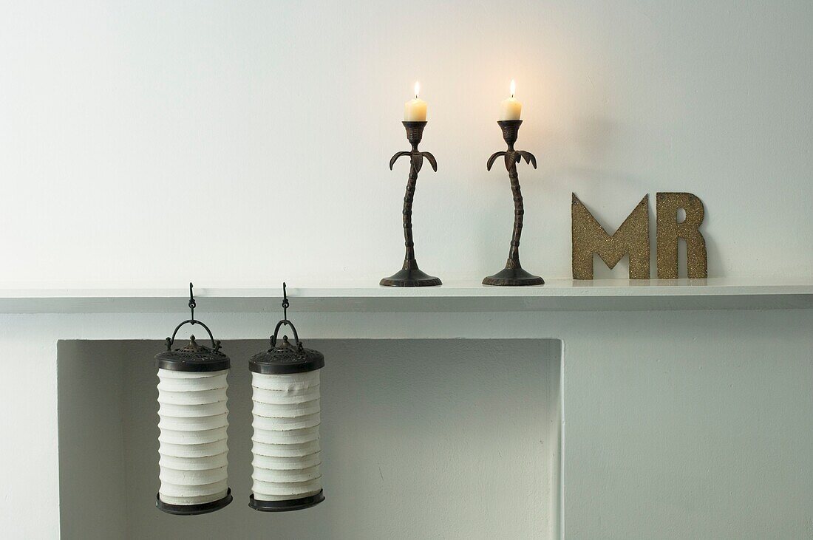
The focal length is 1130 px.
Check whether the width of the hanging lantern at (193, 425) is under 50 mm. nope
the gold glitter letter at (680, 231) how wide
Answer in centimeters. Close to 7 cm.
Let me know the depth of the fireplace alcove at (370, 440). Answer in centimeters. 201 cm or so.
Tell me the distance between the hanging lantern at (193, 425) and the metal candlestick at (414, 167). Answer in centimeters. It's about 52 cm.
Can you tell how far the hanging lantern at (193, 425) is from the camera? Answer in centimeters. The camera is 170 cm from the hanging lantern at (193, 425).
